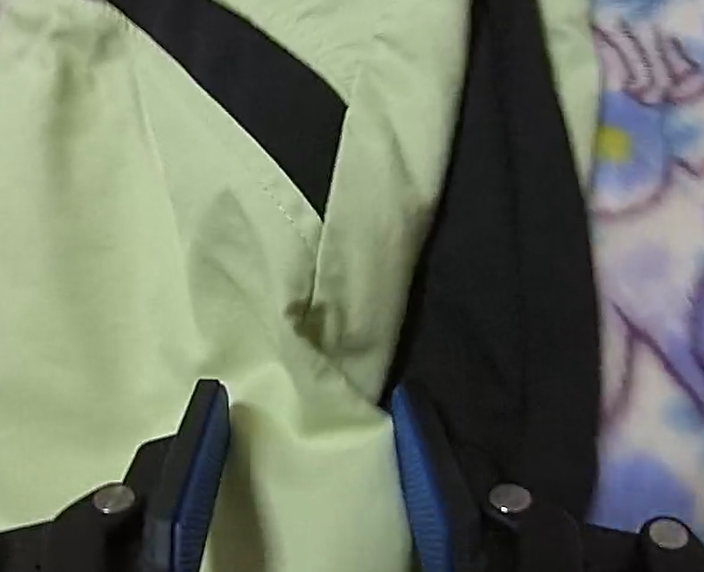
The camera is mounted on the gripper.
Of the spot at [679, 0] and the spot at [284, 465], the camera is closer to the spot at [284, 465].
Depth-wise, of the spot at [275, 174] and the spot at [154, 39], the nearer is the spot at [275, 174].
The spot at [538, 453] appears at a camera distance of 119 mm.
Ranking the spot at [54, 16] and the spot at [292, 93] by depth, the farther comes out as the spot at [54, 16].
